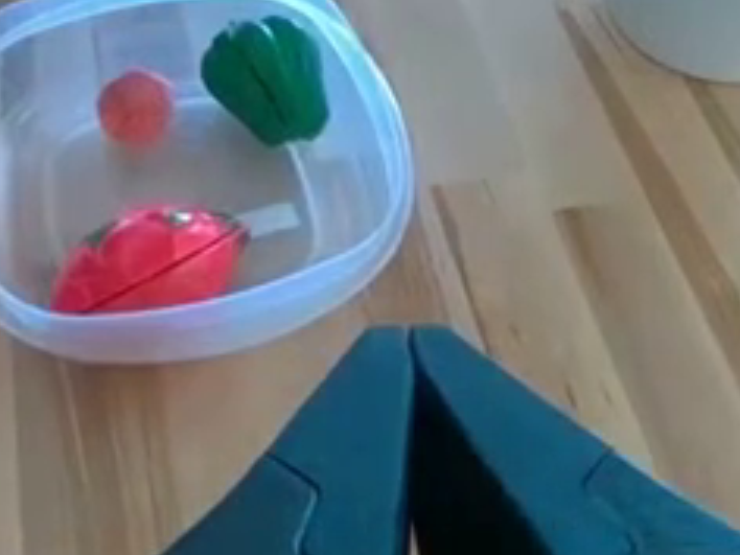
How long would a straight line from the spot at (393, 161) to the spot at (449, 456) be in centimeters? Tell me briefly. A string stretched from the spot at (393, 161) to the spot at (449, 456) would measure 34.0 centimeters.
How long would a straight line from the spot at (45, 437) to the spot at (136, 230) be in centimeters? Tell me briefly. A string stretched from the spot at (45, 437) to the spot at (136, 230) would measure 8.1 centimeters.
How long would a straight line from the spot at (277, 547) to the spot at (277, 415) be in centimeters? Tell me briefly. A string stretched from the spot at (277, 547) to the spot at (277, 415) would measure 31.9 centimeters.
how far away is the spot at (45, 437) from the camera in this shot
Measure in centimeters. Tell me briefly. The spot at (45, 437) has a depth from the camera of 36.5 centimeters.
